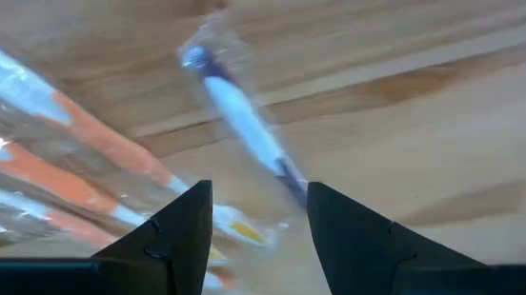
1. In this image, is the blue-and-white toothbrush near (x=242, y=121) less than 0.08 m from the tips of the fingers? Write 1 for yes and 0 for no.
1
